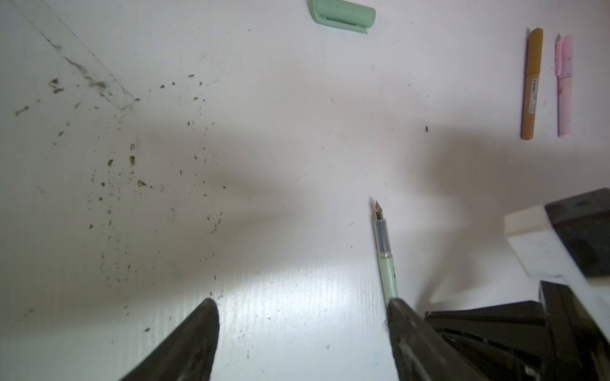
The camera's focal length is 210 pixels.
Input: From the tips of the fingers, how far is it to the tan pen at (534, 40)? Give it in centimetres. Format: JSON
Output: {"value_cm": 42.2}
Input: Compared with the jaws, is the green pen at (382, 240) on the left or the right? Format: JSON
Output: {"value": "right"}
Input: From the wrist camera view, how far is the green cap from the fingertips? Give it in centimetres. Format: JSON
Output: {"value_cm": 19.9}
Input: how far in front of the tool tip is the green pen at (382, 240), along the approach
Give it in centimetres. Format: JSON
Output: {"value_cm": 8.6}
